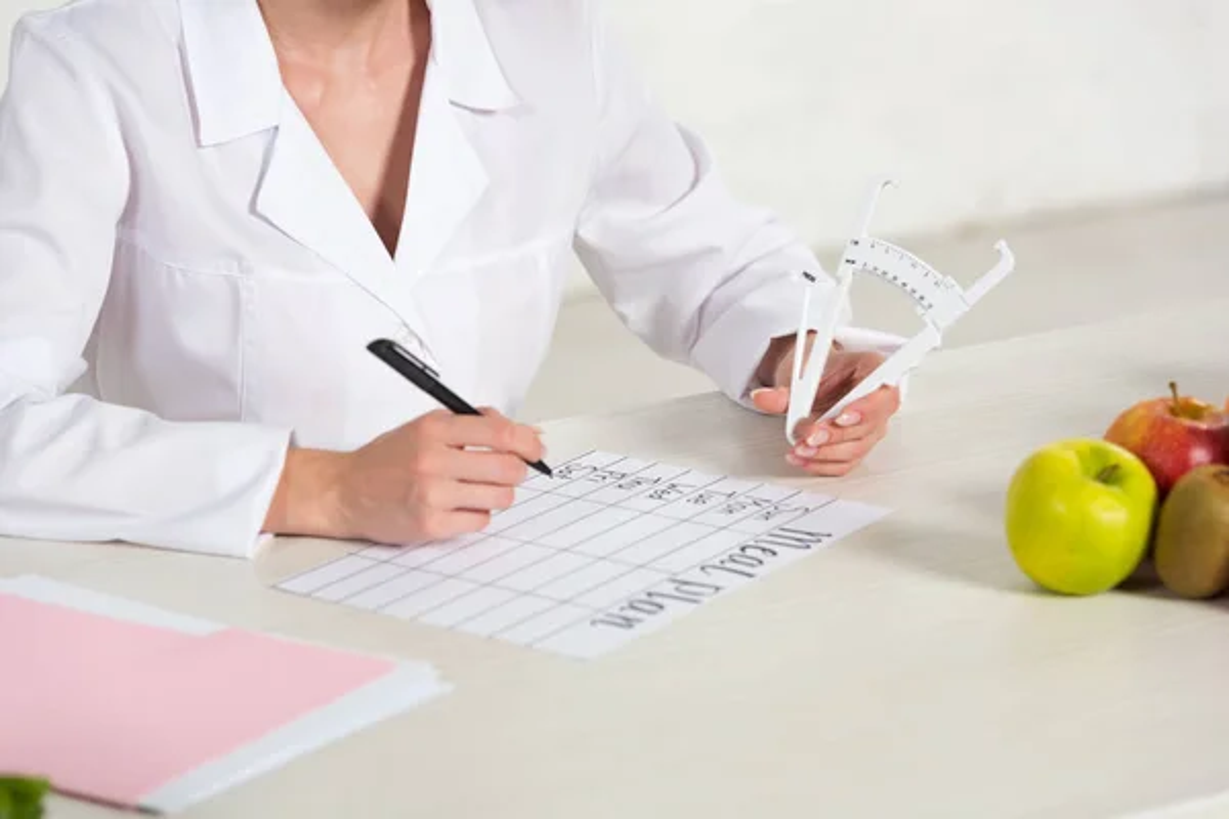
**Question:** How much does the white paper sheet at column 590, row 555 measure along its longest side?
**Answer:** 0.33 metres.

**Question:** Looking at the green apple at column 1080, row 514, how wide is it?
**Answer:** 0.08 metres.

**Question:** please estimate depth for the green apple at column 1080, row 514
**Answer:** 1.60 metres.

